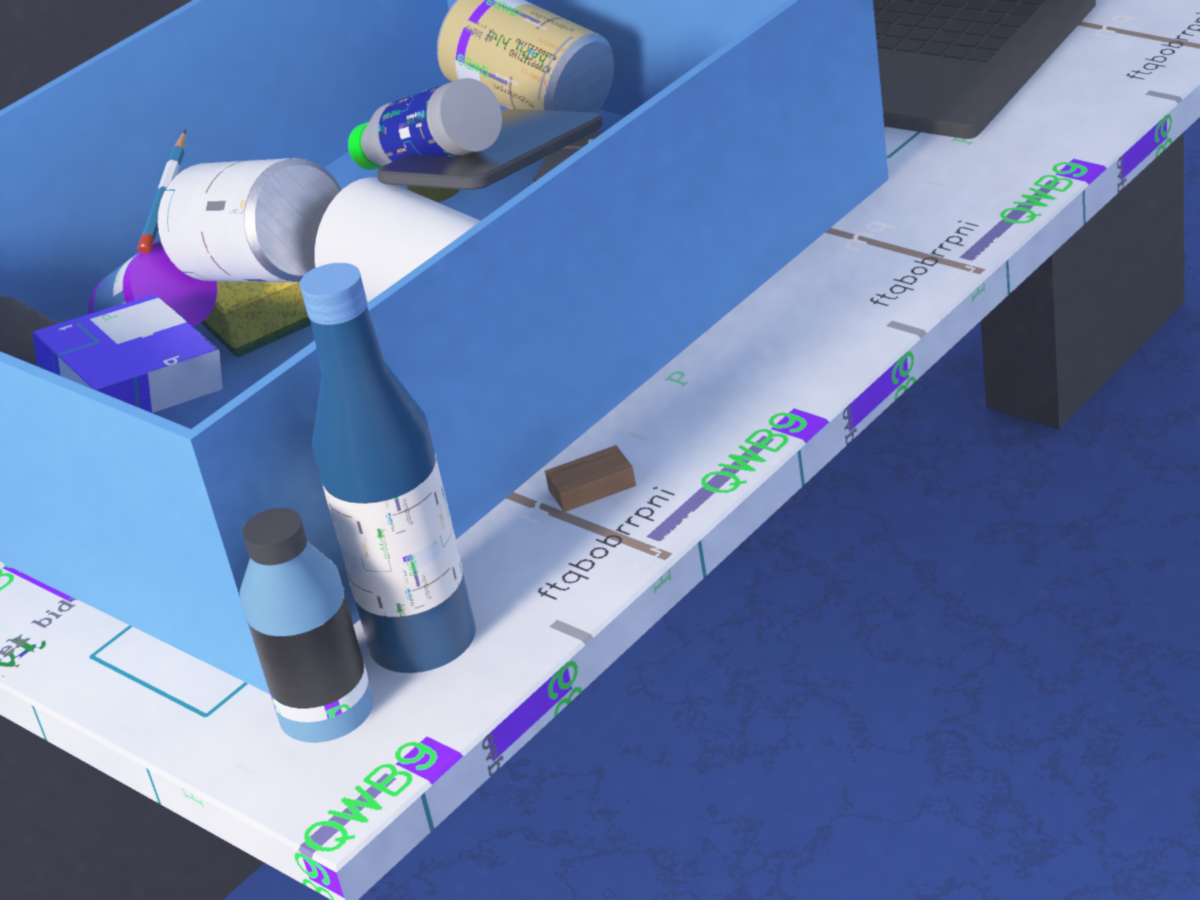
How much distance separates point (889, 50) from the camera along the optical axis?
1714mm

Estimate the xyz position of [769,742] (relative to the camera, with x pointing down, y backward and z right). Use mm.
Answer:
(308, -2430, 178)

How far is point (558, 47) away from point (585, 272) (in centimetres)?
29.8

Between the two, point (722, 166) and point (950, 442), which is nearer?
point (722, 166)

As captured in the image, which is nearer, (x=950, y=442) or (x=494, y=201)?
(x=494, y=201)

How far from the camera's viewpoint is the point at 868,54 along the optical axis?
152.1 cm

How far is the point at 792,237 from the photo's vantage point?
151.2 centimetres

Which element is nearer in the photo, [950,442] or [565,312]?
[565,312]

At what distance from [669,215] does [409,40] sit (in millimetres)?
432

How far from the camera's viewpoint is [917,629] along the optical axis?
2540mm

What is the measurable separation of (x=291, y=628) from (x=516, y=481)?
0.772ft

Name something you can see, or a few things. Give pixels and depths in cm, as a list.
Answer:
- can [246,219]: 135.8 cm
- pencil [166,180]: 147.4 cm

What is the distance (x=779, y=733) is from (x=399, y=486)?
1.333m

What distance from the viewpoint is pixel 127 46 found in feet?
5.067

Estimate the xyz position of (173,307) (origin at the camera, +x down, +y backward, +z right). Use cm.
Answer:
(-8.9, -144.9, -26.8)

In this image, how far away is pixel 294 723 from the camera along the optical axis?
3.933 feet

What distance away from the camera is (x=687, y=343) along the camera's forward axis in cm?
145.2

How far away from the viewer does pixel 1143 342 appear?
2.905 m
